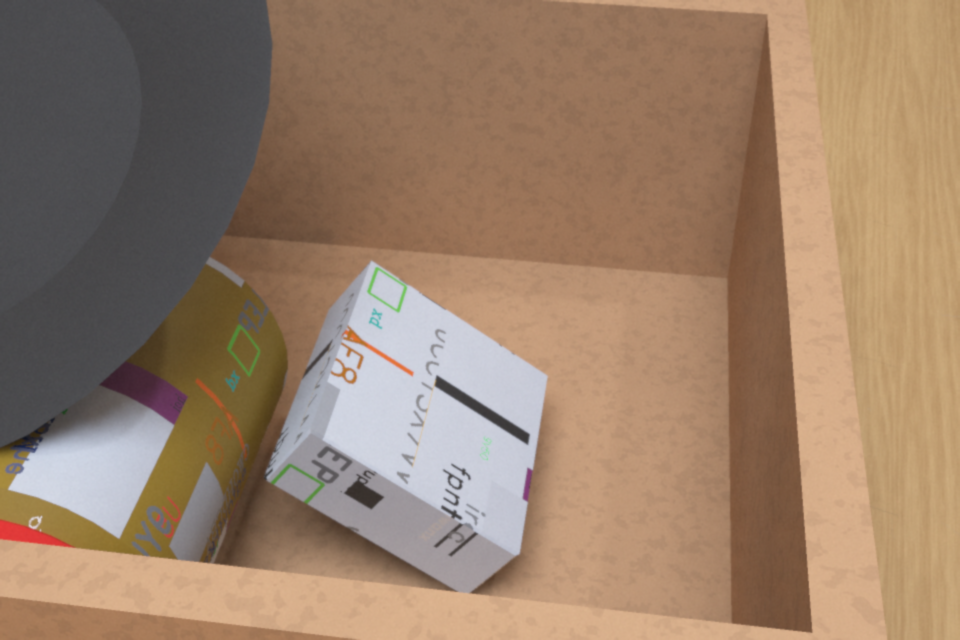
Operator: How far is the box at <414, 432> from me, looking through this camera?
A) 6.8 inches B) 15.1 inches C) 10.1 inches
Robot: B
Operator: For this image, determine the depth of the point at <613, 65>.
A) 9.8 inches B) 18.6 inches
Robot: B
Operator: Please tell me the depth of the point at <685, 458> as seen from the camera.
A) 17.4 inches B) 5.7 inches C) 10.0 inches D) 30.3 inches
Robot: A
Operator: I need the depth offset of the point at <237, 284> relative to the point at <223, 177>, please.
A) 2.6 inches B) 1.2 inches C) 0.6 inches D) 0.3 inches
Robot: A
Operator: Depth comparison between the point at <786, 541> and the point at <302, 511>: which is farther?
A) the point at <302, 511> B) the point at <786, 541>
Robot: A
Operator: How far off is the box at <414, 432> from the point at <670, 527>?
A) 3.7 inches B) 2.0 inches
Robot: A
